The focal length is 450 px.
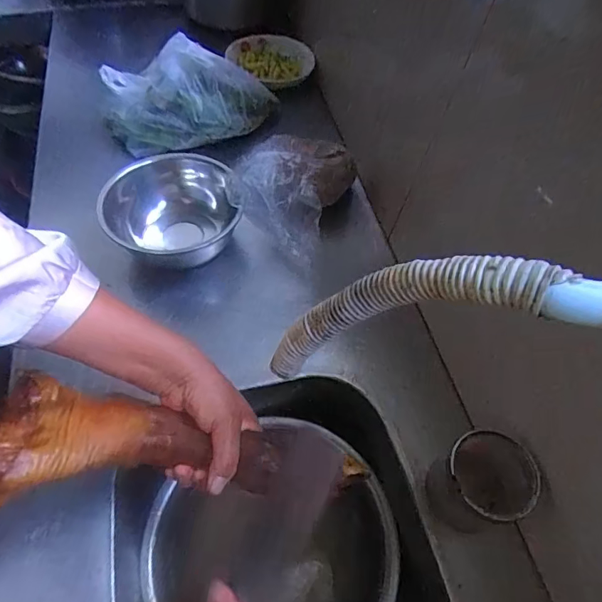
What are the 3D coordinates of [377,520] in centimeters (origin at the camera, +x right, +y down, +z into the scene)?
(9.2, 26.3, 53.8)

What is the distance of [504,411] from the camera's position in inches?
21.74

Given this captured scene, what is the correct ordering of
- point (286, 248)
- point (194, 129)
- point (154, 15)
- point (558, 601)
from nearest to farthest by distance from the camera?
point (558, 601)
point (286, 248)
point (194, 129)
point (154, 15)

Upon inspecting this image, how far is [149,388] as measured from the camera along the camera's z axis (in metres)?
0.410

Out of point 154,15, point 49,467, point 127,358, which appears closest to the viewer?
point 49,467

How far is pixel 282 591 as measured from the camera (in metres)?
0.525

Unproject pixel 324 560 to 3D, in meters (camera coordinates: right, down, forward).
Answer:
(0.028, 0.310, 0.536)

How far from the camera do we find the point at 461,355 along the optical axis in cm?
56.5

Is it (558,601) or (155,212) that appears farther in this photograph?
(155,212)

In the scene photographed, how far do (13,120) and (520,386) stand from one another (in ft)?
4.470

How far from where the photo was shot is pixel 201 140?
0.725 metres

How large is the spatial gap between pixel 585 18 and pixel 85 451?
615 millimetres

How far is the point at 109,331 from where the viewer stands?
382 millimetres

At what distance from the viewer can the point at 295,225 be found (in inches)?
23.18

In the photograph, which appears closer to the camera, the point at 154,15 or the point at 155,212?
the point at 155,212

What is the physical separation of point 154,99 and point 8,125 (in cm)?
77.1

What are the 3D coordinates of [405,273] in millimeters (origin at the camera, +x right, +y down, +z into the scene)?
(54, -14, 230)

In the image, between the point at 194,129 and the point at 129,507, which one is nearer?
the point at 129,507

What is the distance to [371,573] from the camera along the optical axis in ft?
1.708

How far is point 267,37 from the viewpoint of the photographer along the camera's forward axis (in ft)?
3.052

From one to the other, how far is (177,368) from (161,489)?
8.51 inches

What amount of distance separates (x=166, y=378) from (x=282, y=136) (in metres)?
0.437

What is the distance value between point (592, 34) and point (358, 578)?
65.6 centimetres
